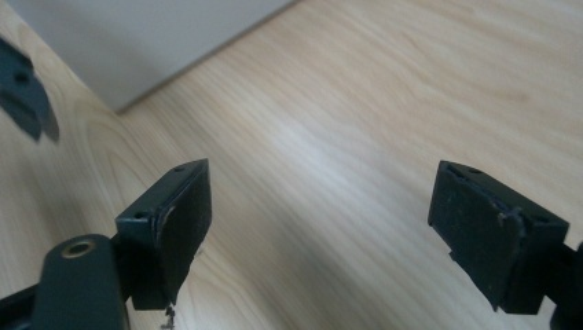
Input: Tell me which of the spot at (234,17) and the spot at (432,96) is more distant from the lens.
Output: The spot at (234,17)
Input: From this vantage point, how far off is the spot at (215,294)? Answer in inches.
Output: 5.9 in
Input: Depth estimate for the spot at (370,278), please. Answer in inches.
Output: 5.8 in
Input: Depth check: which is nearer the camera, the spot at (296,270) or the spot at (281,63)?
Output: The spot at (296,270)
